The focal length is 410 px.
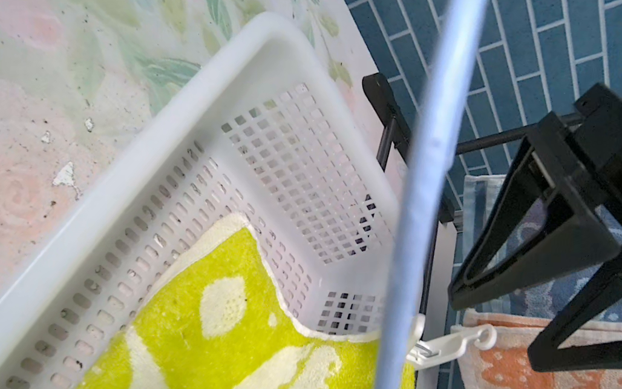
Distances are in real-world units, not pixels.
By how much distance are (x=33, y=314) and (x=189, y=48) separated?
251 millimetres

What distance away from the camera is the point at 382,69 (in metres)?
0.686

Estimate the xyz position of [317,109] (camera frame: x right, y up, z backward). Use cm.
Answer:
(0.8, 5.7, -31.6)

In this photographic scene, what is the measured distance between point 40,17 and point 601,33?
0.614m

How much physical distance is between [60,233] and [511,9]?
0.591m

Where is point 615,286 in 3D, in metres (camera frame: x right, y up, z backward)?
(0.122, -0.034, -0.146)

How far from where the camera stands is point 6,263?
23.3 centimetres

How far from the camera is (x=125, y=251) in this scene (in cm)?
27.6

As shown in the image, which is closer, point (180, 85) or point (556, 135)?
point (556, 135)

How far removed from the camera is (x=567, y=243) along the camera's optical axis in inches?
5.43

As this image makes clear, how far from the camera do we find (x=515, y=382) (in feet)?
1.098

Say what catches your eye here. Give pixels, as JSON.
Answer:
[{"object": "light-blue hanger", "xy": [430, 166]}, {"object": "white clothespin", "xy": [441, 346]}]

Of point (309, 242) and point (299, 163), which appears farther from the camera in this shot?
point (309, 242)

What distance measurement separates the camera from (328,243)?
38.8 cm

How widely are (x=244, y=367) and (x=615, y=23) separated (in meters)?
0.596

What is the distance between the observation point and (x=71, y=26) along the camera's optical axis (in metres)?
0.284

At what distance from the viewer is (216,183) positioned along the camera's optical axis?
344mm

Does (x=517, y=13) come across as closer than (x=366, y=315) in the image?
No
